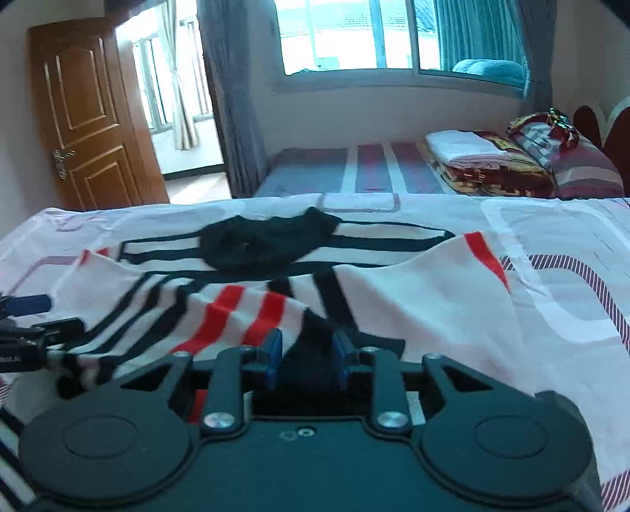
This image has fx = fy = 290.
Q: Can you tell if the shirt located at (414, 299) is closer to the camera than the spot at (102, 227)? Reply YES or NO.
A: YES
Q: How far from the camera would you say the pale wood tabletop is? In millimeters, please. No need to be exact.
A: Not in frame
